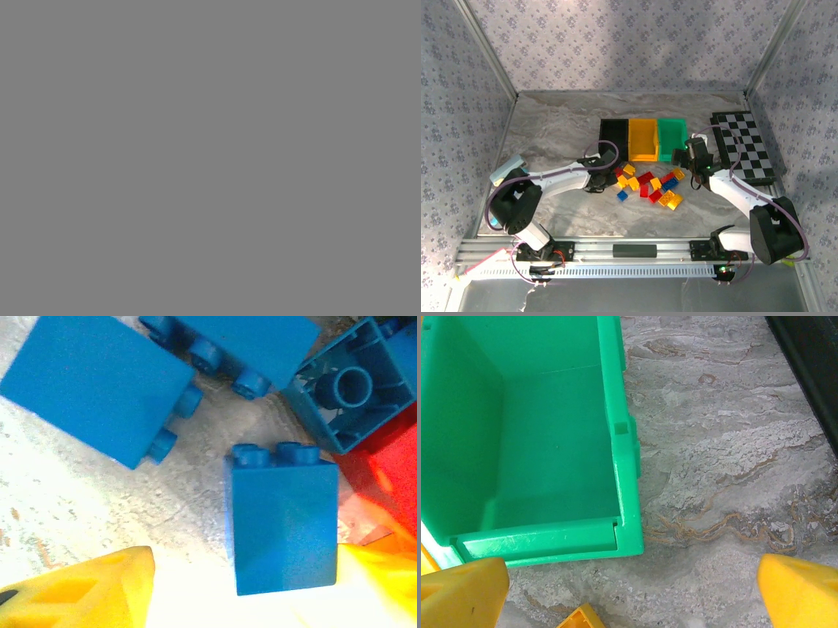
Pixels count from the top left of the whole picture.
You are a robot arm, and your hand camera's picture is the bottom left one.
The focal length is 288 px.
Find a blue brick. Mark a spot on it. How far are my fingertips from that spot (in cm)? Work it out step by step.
Where the fingertips would meet: at (241, 560), depth ≈ 9.3 cm
Blue brick: at (282, 519), depth ≈ 8.6 cm
Ahead = object depth - fingertip depth = 8.6 - 9.3 = -0.7 cm
Right of the fingertips ≈ 1.2 cm
Down from the fingertips ≈ -1.5 cm
Straight-line distance = √(ahead² + right² + down²) = √((-0.7)² + 1.2² + (-1.5)²) = 2.0 cm
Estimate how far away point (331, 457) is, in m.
0.117
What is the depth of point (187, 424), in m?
0.108
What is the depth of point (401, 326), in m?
0.101
